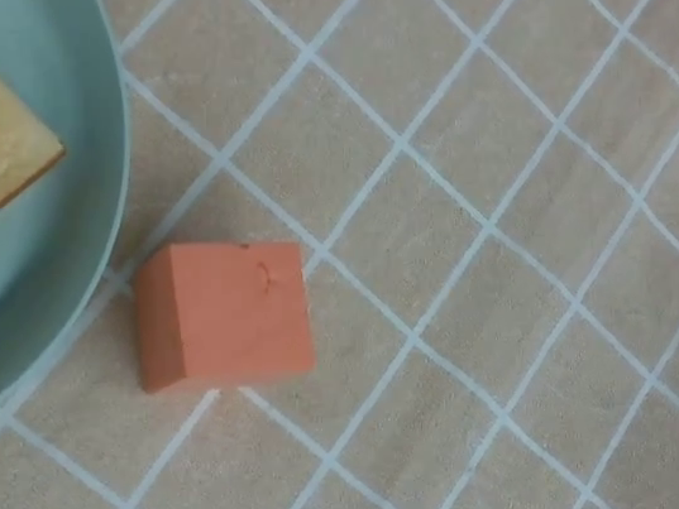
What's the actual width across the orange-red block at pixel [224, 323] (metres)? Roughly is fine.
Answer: 0.05 m
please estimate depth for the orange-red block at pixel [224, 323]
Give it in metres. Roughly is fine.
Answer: 0.29 m
